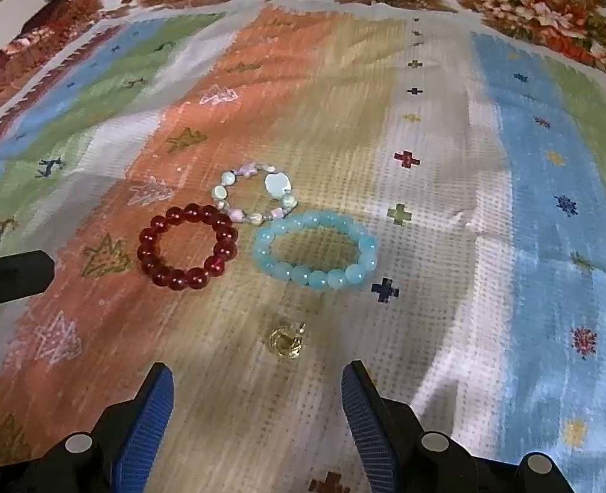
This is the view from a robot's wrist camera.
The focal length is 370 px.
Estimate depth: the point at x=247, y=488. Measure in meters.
0.152
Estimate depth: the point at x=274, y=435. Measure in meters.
0.169
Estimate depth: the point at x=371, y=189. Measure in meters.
0.257
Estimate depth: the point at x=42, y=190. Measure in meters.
0.291
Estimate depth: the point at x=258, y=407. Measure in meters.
0.178
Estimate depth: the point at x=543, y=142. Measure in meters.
0.291
